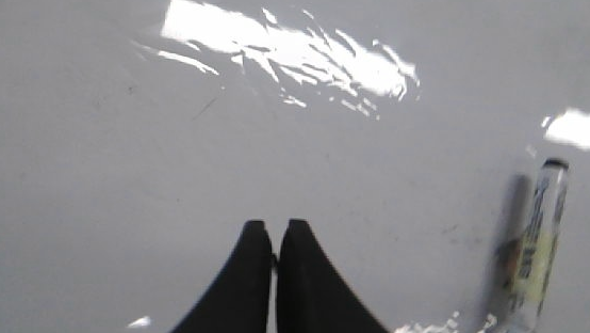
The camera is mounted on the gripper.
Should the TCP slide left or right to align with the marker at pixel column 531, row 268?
Right.
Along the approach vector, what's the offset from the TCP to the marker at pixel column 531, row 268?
147mm.
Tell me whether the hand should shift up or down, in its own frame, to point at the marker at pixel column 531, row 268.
Down.
